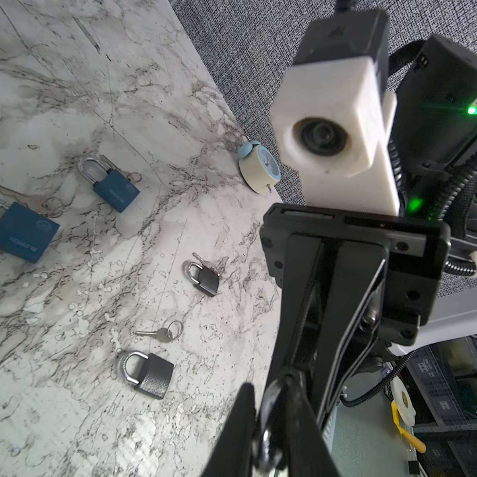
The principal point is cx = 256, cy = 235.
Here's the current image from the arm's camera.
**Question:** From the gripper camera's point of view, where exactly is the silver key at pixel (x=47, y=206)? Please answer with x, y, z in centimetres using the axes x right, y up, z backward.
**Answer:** [-20.3, 3.3, -24.3]

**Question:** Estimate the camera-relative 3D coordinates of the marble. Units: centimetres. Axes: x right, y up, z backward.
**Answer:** [-24.7, 14.3, -26.0]

